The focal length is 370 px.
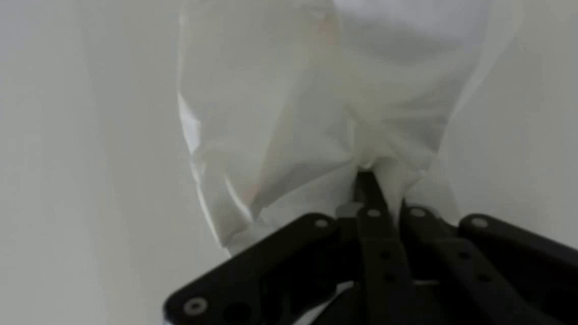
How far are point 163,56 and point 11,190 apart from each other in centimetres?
14.6

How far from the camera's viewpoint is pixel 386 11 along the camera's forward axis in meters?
0.161

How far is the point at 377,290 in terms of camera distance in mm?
82

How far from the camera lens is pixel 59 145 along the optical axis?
0.801 ft

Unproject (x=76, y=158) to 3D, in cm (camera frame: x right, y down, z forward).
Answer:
(-13.3, -0.2, 24.0)

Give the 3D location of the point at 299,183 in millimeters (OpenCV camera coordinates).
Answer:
(5, 9, 168)

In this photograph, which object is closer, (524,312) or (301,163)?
(524,312)

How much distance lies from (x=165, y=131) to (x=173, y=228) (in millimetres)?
57

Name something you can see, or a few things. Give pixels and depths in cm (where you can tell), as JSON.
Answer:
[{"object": "pale wall", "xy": [51, 175], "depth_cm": 24.8}, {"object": "white tissue", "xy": [301, 124]}]

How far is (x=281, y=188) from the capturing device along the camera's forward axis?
0.555ft

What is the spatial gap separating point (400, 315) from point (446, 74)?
12.0cm

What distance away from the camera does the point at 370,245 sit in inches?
3.94

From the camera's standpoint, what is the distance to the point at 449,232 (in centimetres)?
11.5

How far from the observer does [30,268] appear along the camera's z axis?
25.7 cm

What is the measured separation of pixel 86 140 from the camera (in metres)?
0.237

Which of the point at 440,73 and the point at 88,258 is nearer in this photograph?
the point at 440,73

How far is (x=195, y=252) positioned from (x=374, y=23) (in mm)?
157

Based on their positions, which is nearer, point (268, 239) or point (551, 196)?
point (268, 239)
